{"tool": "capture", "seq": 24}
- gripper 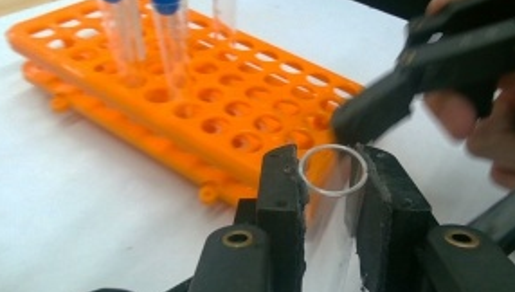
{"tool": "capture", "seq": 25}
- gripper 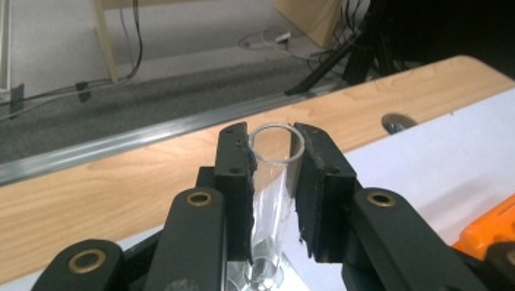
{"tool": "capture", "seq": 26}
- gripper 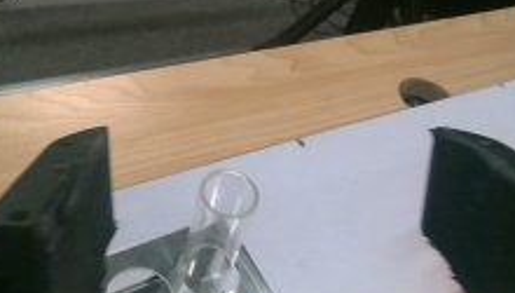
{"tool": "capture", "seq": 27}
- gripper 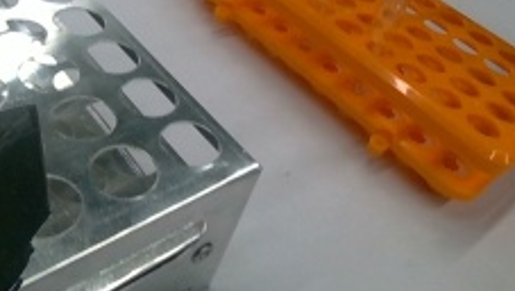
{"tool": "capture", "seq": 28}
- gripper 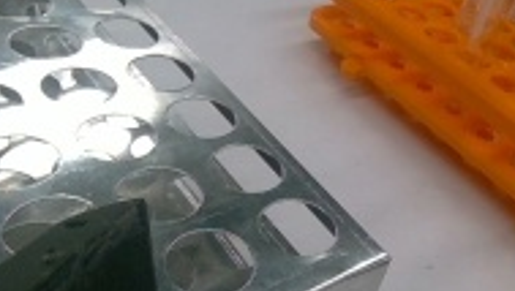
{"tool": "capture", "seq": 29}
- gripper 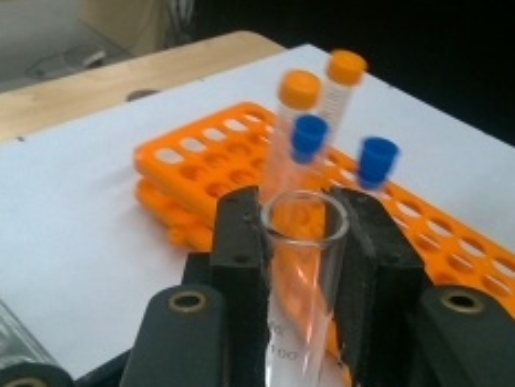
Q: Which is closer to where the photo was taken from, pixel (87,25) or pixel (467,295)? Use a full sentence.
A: Of pixel (467,295) and pixel (87,25), the one nearer the lens is pixel (467,295).
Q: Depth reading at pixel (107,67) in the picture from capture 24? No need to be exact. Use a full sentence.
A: Pixel (107,67) in the picture from capture 24 appears at a camera distance of 27 centimetres.
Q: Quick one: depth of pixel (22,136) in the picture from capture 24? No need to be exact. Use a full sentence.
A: Pixel (22,136) in the picture from capture 24 is at a depth of 29 centimetres.
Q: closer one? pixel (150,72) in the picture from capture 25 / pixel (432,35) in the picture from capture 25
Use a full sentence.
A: From the camera's viewpoint, the closer of pixel (150,72) in the picture from capture 25 and pixel (432,35) in the picture from capture 25 is pixel (432,35) in the picture from capture 25.
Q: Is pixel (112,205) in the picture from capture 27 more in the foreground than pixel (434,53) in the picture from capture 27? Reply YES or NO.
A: YES.
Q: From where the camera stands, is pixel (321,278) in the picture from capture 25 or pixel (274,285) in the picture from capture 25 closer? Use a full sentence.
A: Between pixel (274,285) in the picture from capture 25 and pixel (321,278) in the picture from capture 25, the nearer to the camera turns out to be pixel (274,285) in the picture from capture 25.
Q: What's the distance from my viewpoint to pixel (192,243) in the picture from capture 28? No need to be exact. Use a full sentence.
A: In camera coordinates, pixel (192,243) in the picture from capture 28 has a depth of 14 centimetres.
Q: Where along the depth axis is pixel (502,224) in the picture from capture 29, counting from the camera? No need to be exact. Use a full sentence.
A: The distance between the lens and pixel (502,224) in the picture from capture 29 is 41 centimetres.
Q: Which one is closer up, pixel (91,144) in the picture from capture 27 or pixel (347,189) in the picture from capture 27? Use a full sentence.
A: Depth-wise, of pixel (91,144) in the picture from capture 27 and pixel (347,189) in the picture from capture 27, the nearer is pixel (91,144) in the picture from capture 27.
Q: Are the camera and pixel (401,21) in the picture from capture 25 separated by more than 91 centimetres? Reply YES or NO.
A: YES.
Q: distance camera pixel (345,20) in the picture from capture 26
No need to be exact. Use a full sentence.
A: The depth of pixel (345,20) in the picture from capture 26 is 172 centimetres.
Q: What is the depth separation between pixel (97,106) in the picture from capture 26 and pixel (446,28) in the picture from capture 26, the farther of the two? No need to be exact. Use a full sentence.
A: Compared with pixel (97,106) in the picture from capture 26, pixel (446,28) in the picture from capture 26 is farther from the lens by 18 centimetres.
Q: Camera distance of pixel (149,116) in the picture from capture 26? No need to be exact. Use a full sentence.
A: Relative to the camera, pixel (149,116) in the picture from capture 26 sits at a depth of 32 centimetres.
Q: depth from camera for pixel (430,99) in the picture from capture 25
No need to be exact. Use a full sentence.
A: Pixel (430,99) in the picture from capture 25 appears at a camera distance of 44 centimetres.
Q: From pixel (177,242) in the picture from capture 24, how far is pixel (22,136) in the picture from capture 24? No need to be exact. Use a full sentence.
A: The Euclidean distance from pixel (177,242) in the picture from capture 24 to pixel (22,136) in the picture from capture 24 measures 14 centimetres.
